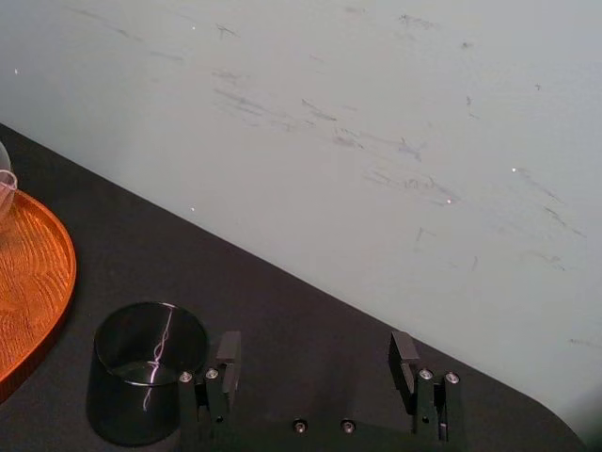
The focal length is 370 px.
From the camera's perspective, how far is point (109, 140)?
46.6 centimetres

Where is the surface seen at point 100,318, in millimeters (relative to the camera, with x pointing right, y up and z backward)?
(-162, -69, -293)

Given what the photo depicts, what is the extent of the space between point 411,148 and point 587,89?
0.15 metres

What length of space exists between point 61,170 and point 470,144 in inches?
18.83

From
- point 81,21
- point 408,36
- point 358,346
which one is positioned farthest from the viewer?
point 81,21

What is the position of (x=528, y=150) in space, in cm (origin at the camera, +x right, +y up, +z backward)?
(20.8, 7.5, -33.9)

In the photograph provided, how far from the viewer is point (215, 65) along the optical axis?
1.293ft

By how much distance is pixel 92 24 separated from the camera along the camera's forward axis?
41.8 cm

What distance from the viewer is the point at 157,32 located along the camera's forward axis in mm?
399

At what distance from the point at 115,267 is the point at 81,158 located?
22.6cm

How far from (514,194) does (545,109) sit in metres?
0.08

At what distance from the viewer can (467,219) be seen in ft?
1.24

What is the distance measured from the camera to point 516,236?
14.57 inches

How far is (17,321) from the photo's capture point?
10.26 inches

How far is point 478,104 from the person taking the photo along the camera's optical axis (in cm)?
33.7

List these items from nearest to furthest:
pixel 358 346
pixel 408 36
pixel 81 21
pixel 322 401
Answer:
pixel 322 401
pixel 408 36
pixel 358 346
pixel 81 21

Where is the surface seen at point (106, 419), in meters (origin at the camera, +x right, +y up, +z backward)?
(-0.114, -0.109, -0.212)

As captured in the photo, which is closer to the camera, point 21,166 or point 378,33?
point 378,33

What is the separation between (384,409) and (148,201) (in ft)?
1.20

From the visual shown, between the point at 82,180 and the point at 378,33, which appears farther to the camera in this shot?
the point at 82,180

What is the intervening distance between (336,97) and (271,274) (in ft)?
0.68

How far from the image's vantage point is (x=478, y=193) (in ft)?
1.20
